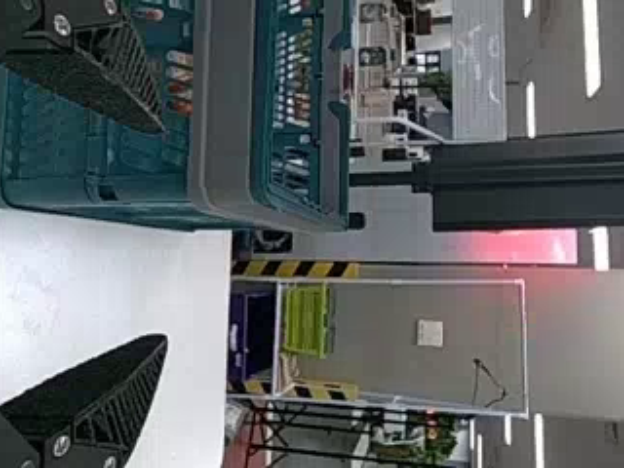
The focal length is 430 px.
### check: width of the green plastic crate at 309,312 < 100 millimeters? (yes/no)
no

